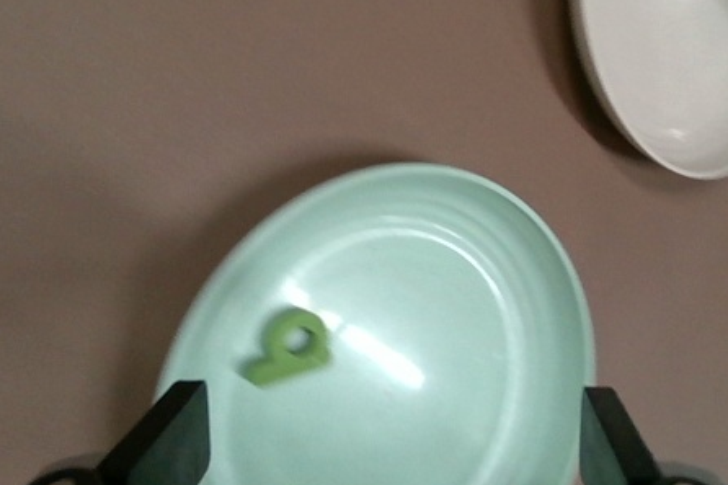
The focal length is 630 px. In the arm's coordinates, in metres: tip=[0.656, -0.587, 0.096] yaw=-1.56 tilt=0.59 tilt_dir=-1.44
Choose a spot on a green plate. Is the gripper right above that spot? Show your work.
Green plate: at (389, 345)
Going straight down, the gripper lands at: (275, 338)
Offset right in the picture ≈ 0.053 m
Offset up in the picture ≈ -0.014 m
Picture right, in the arm's axes = (cos(yaw), sin(yaw)) = (cos(-1.56), sin(-1.56)) = (0.011, -1.000)
Picture up, in the arm's axes = (-sin(yaw), cos(yaw)) = (1.000, 0.011)
Move = offset right × picture right + offset up × picture up = 0.053 × (0.011, -1.000) + (-0.014) × (1.000, 0.011) = (-0.013, -0.053) m
New position = tip + move = (0.656, -0.587) + (-0.013, -0.053) = (0.643, -0.640) m
Distance to move = √((-0.013)² + (-0.053)²) = 0.055 m
Lined up (within 0.02 m)? 0.055 ≥ 0.02, so no
